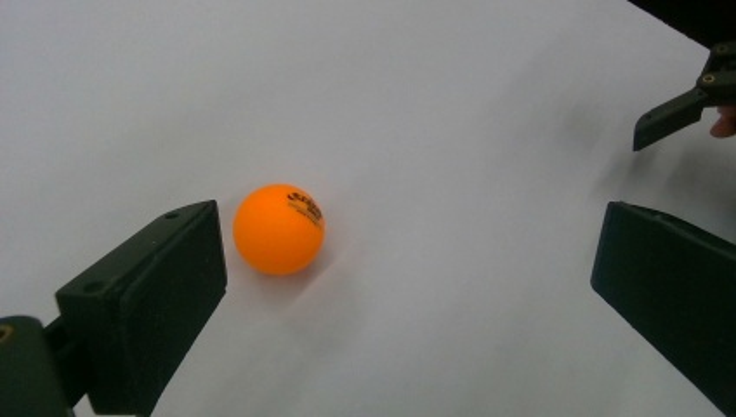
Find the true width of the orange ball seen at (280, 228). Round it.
4 cm
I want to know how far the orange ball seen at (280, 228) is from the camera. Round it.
16 cm
